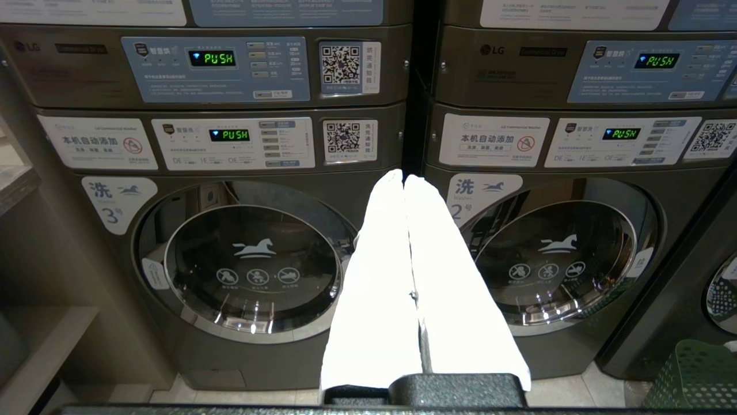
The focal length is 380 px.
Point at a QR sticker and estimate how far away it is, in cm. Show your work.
Position in the image: (349, 134)
Endpoints: (324, 141), (376, 141)
Size in the image = 376 - 324 = 52 px
Actual size ≈ 9.8 cm
Depth = focal length × actual size / size in the image = 380 × 9.8 / 52 = 71.6 cm
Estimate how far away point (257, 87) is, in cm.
63.0
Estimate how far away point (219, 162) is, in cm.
71.5
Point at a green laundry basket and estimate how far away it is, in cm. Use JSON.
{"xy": [694, 385], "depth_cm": 102.4}
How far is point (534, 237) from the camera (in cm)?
89.3
